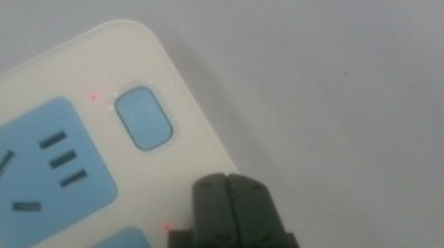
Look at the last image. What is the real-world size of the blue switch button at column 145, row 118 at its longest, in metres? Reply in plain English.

Roughly 0.018 m at its longest.

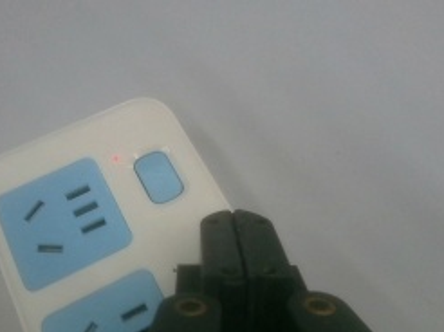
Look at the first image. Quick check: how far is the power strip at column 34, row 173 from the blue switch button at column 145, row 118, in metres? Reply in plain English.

Roughly 0.034 m in a straight line.

